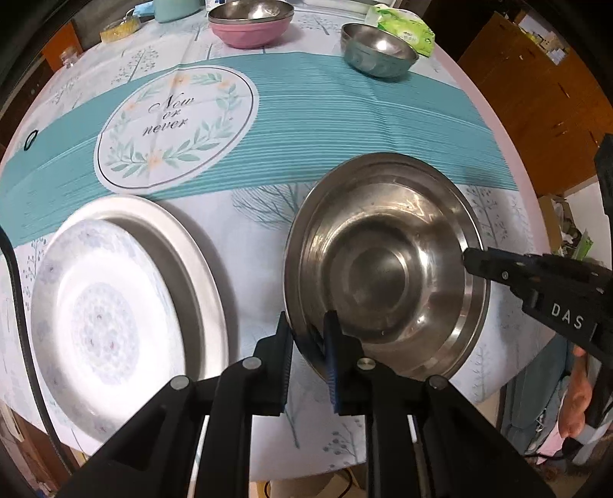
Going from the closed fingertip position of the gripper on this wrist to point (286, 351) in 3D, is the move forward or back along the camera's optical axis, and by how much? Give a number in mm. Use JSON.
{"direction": "back", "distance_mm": 38}

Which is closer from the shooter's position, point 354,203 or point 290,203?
point 354,203

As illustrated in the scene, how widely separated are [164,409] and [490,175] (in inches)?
15.68

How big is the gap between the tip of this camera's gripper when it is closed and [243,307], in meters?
0.056

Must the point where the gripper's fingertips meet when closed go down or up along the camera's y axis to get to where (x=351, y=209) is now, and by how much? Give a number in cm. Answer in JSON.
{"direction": "up", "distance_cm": 6.6}

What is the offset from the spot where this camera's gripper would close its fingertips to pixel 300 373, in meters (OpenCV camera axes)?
(-0.003, 0.049, 0.030)

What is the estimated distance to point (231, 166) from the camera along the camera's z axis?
18.5cm

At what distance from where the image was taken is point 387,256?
0.547 ft

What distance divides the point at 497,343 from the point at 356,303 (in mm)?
201

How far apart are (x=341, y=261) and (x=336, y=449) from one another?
0.158m

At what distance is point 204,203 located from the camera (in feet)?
0.575

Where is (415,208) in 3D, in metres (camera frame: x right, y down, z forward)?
(0.080, -0.037, 0.155)

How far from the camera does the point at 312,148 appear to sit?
0.658 ft

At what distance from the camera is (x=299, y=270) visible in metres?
0.110

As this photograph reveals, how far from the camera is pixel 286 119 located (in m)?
0.204

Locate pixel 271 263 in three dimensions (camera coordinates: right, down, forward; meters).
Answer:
(-0.025, 0.003, 0.174)

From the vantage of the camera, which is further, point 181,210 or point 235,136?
point 235,136

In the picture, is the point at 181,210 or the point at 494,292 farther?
the point at 494,292

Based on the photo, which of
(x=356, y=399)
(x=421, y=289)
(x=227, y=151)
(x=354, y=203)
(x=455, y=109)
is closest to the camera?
(x=356, y=399)

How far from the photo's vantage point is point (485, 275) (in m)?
0.128

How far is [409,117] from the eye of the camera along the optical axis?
0.768 ft

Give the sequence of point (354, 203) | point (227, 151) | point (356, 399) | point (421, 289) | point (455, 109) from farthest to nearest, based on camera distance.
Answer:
1. point (455, 109)
2. point (227, 151)
3. point (421, 289)
4. point (354, 203)
5. point (356, 399)

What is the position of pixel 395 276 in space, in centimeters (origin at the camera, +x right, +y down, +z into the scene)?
(6.8, 1.3, 16.8)

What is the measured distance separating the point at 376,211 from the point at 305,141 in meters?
0.102

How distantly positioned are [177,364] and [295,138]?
0.685 ft

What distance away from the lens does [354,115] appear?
0.717 feet

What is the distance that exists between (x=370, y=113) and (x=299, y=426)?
1.034 feet
